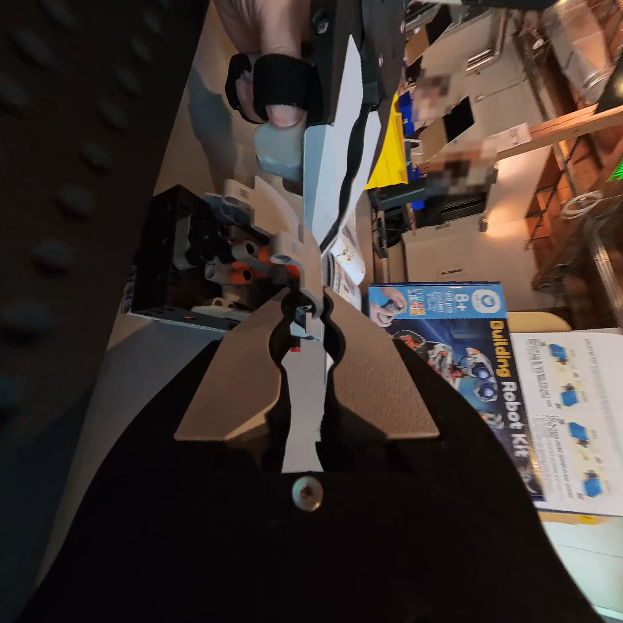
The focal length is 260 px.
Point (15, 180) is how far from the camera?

That's 3.1 in.

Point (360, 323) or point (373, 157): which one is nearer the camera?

Looks like point (360, 323).

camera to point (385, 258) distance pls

That's 31.0 in.

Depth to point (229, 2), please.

That's 5.6 in.

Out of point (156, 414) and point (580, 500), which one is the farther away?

I think point (580, 500).

